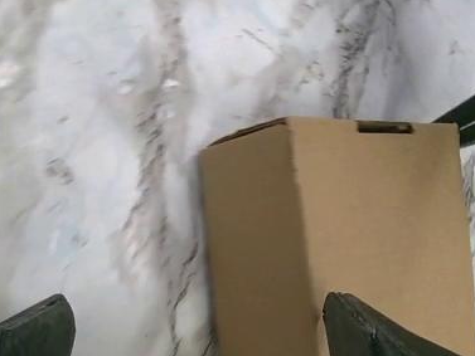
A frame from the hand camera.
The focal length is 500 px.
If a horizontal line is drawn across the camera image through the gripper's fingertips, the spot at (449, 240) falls above it.
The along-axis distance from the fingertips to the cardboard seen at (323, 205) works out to 3.0 cm.
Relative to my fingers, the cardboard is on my right.
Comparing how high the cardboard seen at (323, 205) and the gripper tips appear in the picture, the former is higher.
